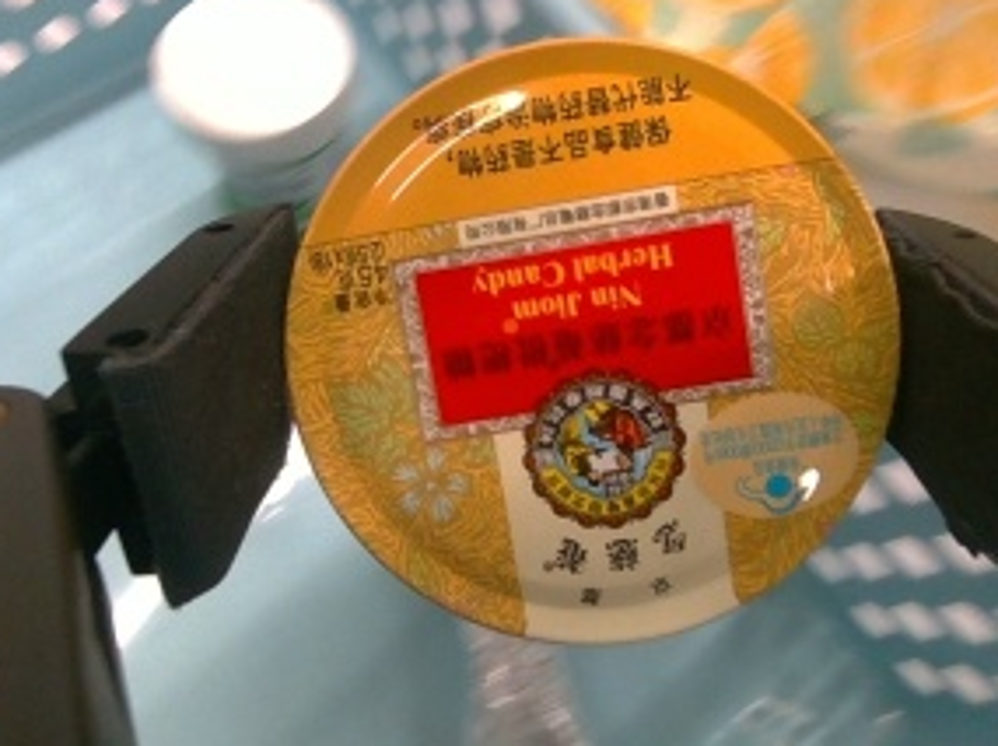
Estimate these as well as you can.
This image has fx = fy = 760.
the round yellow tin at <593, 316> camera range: 0.076 m
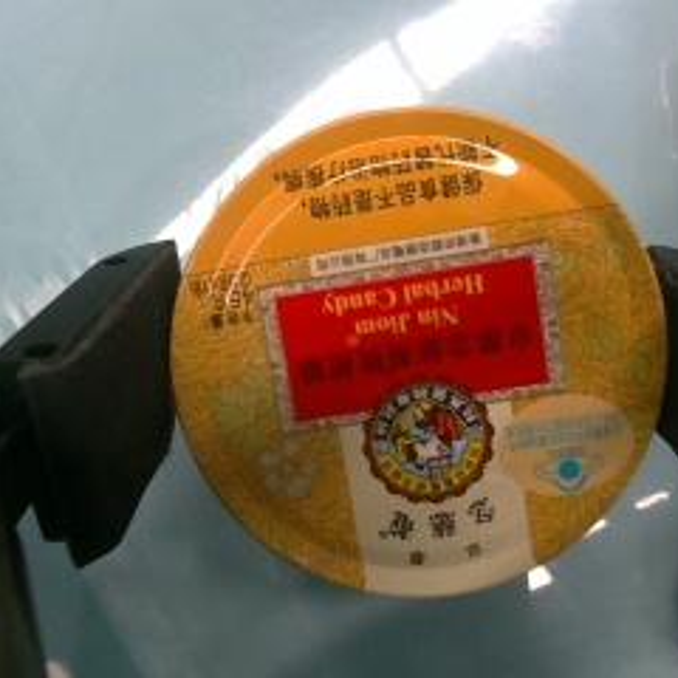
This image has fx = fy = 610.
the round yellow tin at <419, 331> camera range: 0.073 m
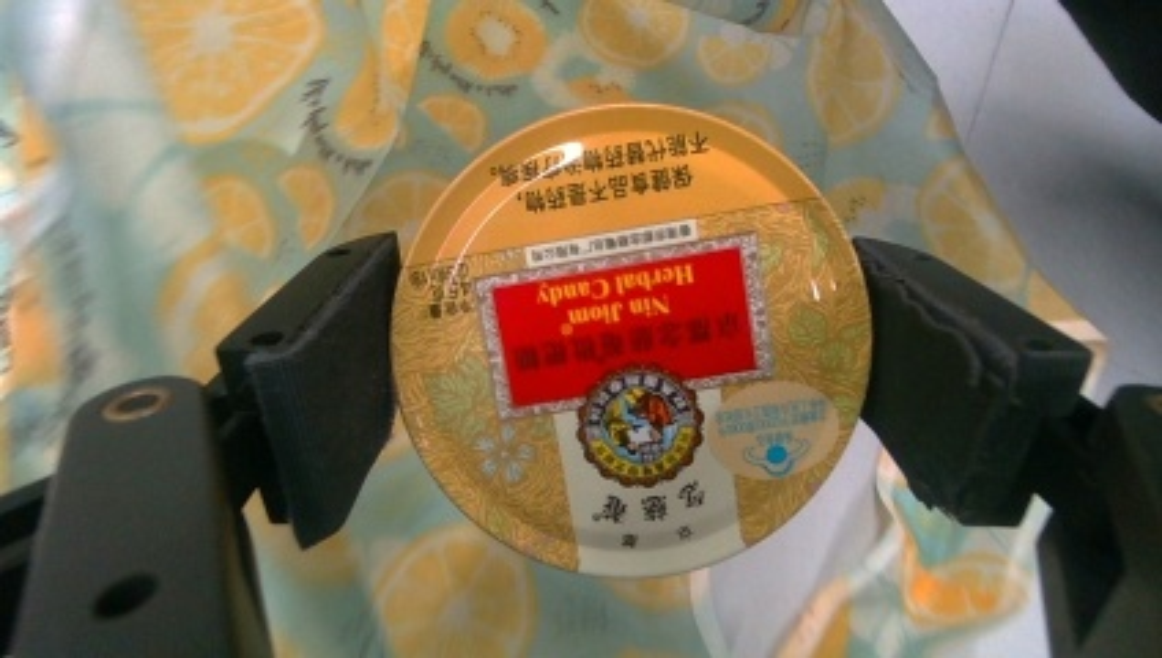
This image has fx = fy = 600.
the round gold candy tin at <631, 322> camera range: 0.074 m
